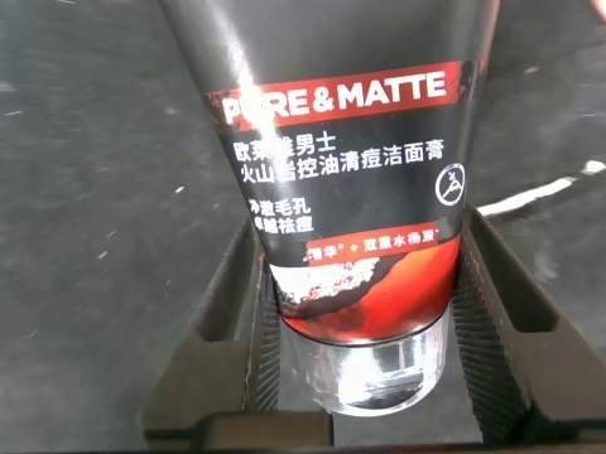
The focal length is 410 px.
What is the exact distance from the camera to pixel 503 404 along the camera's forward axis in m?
0.072

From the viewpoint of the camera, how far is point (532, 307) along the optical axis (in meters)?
0.078

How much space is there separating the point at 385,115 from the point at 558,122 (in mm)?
110

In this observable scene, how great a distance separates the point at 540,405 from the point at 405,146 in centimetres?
4.7

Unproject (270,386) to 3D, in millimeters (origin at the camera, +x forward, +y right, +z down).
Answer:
(86, -7, 33)

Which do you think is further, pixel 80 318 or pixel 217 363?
pixel 80 318

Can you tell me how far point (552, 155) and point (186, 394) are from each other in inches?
5.90

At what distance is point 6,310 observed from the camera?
15.2cm

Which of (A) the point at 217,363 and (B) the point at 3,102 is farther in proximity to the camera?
(B) the point at 3,102

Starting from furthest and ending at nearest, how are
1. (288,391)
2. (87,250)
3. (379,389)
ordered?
(288,391) → (87,250) → (379,389)

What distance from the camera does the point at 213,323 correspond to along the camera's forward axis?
0.263 ft

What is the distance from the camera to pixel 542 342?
71 millimetres

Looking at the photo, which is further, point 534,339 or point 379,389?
point 379,389

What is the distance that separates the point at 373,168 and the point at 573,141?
0.118m

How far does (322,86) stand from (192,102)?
0.225ft

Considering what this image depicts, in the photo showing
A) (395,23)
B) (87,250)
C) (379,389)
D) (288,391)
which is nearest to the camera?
(395,23)

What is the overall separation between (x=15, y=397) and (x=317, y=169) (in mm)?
180

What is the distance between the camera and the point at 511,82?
132 millimetres

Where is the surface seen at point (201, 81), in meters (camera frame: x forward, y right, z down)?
(0.073, -0.018, -0.026)

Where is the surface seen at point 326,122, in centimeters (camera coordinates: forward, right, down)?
(6.8, 0.4, -1.7)

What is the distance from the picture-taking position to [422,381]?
0.333ft

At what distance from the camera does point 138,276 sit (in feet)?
0.498

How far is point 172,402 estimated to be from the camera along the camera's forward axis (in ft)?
0.220
